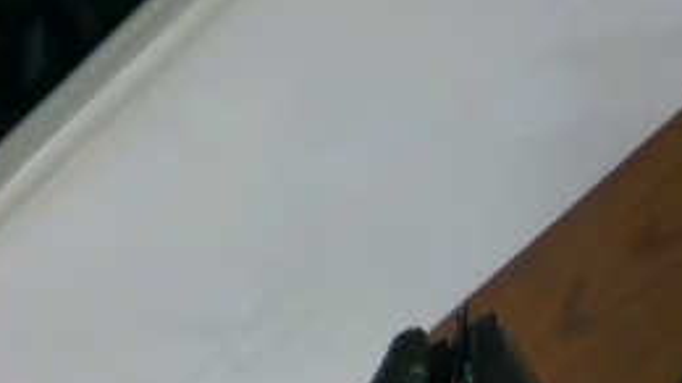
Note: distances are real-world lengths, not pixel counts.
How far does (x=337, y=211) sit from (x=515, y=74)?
0.580 feet

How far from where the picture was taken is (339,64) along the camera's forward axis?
612mm

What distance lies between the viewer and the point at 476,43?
24.86 inches

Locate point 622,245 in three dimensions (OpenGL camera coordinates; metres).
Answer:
(0.234, -0.044, -0.696)

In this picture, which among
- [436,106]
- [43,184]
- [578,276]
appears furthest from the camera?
[578,276]

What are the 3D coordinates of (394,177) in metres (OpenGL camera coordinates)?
(0.045, 0.013, -0.680)

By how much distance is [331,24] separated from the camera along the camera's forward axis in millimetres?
592

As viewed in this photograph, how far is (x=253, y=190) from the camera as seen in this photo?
2.133 feet

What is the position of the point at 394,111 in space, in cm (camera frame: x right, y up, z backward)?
(4.2, 6.2, -64.6)

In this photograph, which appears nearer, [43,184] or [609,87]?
[43,184]

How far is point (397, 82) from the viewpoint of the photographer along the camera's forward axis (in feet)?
2.074

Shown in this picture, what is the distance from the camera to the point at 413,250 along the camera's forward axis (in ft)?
2.383

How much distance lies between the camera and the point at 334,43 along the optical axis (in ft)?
1.972

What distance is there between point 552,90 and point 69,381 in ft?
1.448

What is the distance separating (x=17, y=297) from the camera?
648 millimetres

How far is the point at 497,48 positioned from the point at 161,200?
273mm

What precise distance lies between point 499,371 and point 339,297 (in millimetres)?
652

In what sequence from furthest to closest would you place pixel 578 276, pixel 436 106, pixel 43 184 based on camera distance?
pixel 578 276 > pixel 436 106 > pixel 43 184

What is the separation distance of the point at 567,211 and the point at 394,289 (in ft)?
0.552

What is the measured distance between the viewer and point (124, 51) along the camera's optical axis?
0.583m

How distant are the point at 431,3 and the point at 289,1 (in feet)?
0.343

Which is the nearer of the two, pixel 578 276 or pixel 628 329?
pixel 628 329

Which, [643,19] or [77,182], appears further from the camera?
[643,19]
